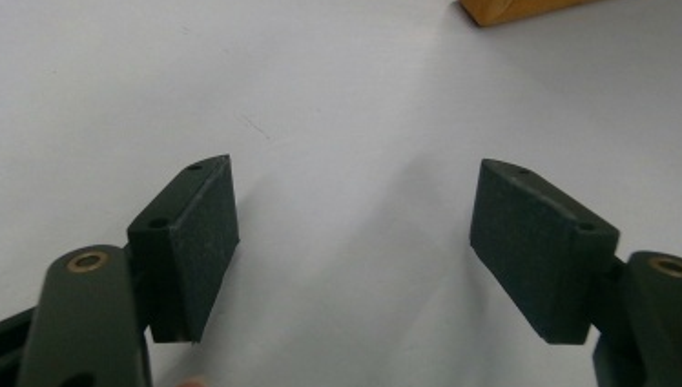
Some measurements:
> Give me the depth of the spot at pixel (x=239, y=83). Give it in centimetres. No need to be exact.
Maybe 13 cm.
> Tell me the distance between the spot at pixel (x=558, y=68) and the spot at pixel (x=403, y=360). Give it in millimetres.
Somewhere around 123 mm.
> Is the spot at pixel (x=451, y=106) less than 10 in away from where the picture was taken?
Yes.
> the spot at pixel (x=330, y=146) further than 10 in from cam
No.
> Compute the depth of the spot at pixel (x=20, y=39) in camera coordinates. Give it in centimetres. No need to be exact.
I'd estimate 13 cm.
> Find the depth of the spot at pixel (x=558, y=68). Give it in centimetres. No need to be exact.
15 cm or so.
